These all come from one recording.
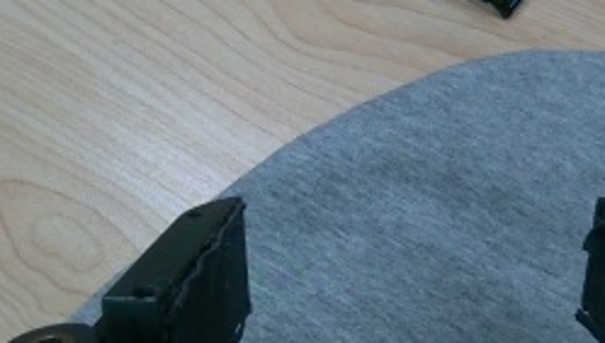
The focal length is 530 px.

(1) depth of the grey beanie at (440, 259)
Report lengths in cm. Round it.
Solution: 13 centimeters.
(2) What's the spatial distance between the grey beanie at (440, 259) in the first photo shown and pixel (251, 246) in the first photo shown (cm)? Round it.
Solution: I get 5 centimeters.
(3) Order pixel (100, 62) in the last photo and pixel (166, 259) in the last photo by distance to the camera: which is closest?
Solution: Closer: pixel (166, 259) in the last photo
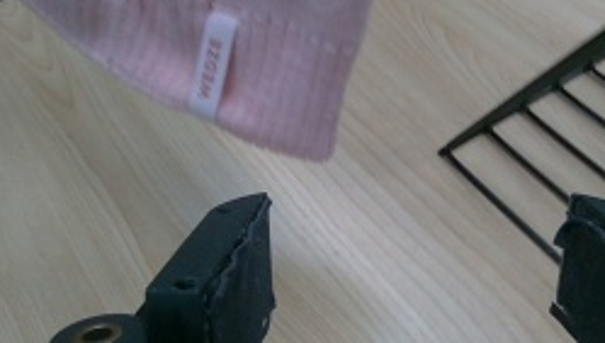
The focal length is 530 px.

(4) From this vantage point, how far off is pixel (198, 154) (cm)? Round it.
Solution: The camera is 32 centimeters from pixel (198, 154).
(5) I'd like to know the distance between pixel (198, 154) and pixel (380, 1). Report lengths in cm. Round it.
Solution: About 18 centimeters, straight-line.
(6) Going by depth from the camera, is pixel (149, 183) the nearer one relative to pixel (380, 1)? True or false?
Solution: True.
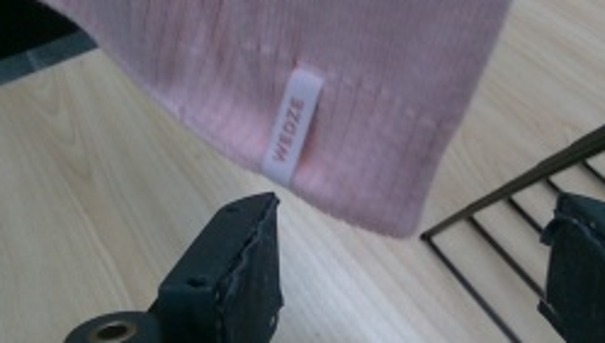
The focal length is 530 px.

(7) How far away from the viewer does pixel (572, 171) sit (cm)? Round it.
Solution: Its depth is about 34 centimeters.
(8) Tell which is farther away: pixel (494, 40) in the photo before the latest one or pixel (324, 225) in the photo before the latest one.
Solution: Pixel (494, 40) in the photo before the latest one lies farther out.
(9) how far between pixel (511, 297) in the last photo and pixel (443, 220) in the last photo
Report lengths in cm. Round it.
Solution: Roughly 7 centimeters.
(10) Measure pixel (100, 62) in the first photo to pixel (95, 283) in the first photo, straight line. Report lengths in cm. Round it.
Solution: It's about 8 centimeters.
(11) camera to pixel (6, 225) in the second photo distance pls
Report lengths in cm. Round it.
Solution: The camera is 30 centimeters from pixel (6, 225) in the second photo.
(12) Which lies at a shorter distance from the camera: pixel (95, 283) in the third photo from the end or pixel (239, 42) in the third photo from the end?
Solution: Looks like pixel (95, 283) in the third photo from the end.
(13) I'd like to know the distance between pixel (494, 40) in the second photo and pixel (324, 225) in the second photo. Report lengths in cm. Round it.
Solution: Roughly 19 centimeters.
